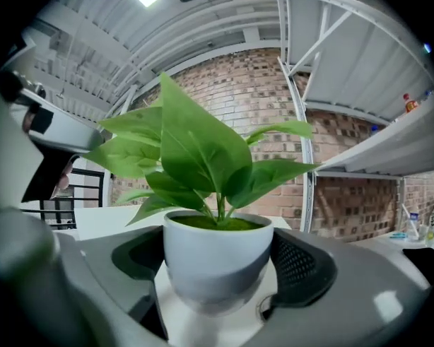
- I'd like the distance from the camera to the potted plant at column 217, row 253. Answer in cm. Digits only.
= 5.0
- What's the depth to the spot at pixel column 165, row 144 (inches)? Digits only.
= 2.5
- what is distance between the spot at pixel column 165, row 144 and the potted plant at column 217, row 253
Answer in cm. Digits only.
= 7.1
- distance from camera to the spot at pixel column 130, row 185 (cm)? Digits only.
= 105.1
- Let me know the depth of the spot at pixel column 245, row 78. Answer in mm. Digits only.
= 689
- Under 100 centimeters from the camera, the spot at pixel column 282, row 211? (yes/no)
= yes
